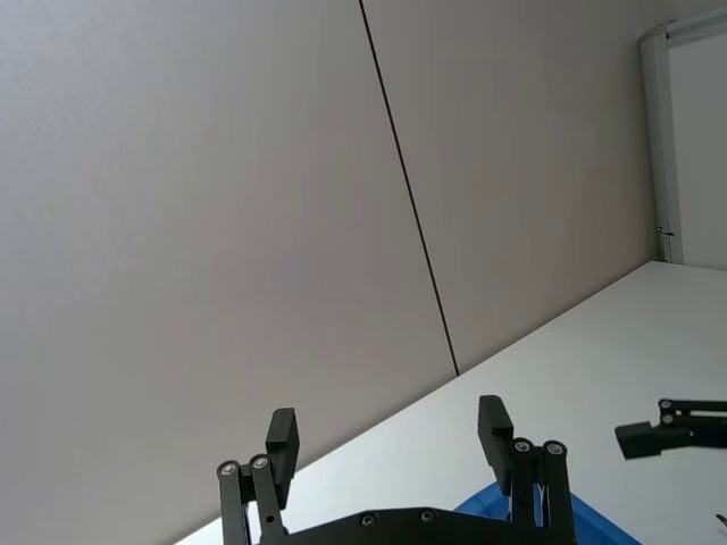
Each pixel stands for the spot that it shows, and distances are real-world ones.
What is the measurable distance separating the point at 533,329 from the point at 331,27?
49.0cm

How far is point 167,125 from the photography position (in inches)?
16.22

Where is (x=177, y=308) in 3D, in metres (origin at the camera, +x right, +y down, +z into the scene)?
(-0.184, 0.042, 0.439)

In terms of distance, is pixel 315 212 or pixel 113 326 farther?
pixel 315 212

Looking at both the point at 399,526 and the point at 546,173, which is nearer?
the point at 399,526

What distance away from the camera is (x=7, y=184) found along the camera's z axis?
1.197 feet

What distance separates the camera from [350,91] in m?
0.488

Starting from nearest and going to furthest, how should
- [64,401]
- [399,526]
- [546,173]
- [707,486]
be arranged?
[399,526] < [707,486] < [64,401] < [546,173]

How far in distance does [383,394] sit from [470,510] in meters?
0.252

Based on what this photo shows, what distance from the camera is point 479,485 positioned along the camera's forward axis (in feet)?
1.394

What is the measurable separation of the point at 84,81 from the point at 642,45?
2.395 feet

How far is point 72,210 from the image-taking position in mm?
388

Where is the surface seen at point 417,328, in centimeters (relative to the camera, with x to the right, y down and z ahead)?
(6.6, 8.0, 57.1)

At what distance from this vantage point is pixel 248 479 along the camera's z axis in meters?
0.148

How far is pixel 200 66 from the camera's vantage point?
418mm

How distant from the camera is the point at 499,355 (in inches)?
24.23

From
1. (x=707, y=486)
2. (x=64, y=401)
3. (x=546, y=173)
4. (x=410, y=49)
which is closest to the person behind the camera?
(x=707, y=486)

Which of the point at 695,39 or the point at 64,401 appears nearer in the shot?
the point at 64,401

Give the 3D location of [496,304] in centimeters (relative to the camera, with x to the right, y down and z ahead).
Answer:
(18.4, 5.4, 62.5)

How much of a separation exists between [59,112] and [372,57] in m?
0.308

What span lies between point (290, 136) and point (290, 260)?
130 millimetres

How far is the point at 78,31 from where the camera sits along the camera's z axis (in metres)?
0.372

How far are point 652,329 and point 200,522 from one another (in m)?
0.591
